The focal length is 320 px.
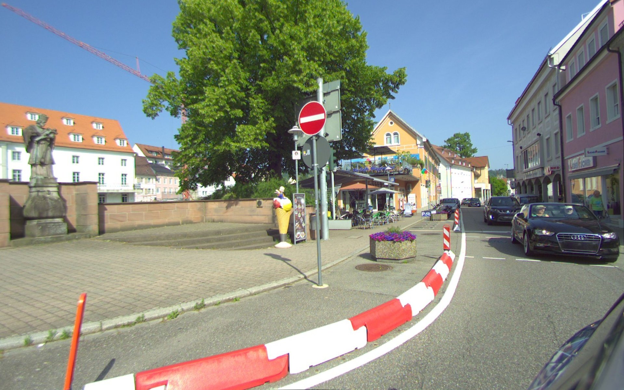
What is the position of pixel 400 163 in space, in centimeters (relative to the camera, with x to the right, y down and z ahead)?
(839, -246, 2932)

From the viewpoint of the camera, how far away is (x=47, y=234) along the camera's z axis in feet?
28.6

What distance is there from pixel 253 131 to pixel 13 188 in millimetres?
7003

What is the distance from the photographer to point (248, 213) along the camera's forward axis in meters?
13.1

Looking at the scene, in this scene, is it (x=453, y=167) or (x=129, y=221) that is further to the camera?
(x=453, y=167)

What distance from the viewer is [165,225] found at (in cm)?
1258

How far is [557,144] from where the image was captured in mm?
23130

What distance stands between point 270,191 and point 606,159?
16322mm

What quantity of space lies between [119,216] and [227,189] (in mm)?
4503

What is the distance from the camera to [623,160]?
46.0 feet

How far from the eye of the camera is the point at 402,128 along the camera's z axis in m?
40.3

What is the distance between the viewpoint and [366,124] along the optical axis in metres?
18.5

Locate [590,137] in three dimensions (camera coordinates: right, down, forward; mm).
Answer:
(15185, -2763, 17351)

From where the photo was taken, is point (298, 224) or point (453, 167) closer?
point (298, 224)

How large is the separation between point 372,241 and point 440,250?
2.38 metres

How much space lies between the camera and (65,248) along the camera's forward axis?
7991 mm

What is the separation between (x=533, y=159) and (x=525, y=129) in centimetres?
546

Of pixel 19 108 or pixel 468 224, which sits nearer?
pixel 468 224

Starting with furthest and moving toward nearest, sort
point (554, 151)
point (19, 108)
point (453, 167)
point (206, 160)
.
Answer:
point (453, 167) > point (19, 108) > point (554, 151) > point (206, 160)

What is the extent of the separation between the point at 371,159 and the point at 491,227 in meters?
22.4

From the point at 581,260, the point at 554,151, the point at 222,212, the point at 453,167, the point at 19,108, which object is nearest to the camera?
the point at 581,260

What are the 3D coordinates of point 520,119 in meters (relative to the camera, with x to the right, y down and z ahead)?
(23.78, -7.73, 36.06)

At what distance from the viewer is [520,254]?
27.4 ft
